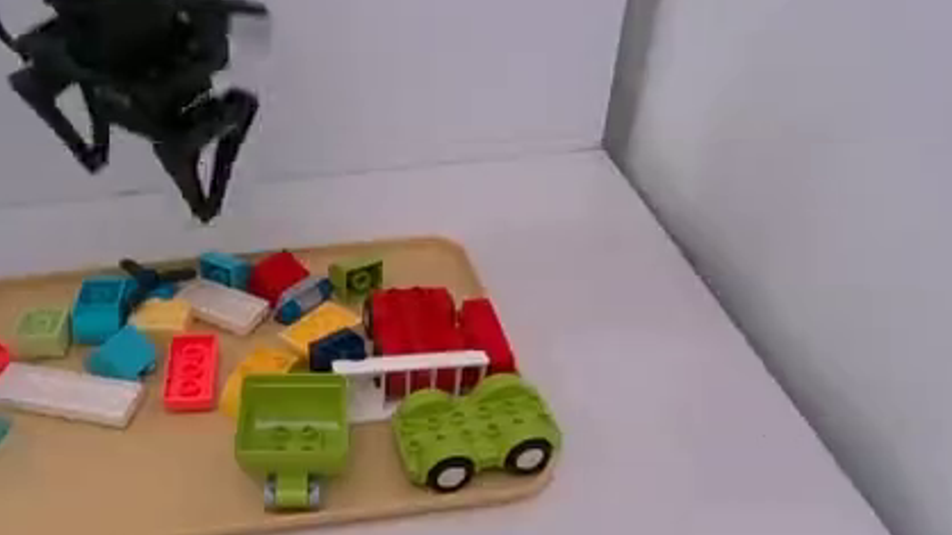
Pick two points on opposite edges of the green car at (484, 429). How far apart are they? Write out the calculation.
Actual size ~ 9.1 cm
Endpoints: (400, 449), (549, 415)
Size in the image = sqrt((549 - 400)**2 + (449 - 415)**2) = 153 px
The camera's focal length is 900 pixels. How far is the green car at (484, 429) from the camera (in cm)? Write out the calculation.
Distance from the camera = focal length * actual size / size in the image = 900 * 9.1 / 153 = 53.5 cm
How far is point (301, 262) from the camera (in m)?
0.70
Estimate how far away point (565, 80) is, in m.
0.79
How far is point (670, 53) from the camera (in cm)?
74.3
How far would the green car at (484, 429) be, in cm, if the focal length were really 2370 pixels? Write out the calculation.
Distance from the camera = focal length * actual size / size in the image = 2370 * 9.1 / 153 = 141.0 cm
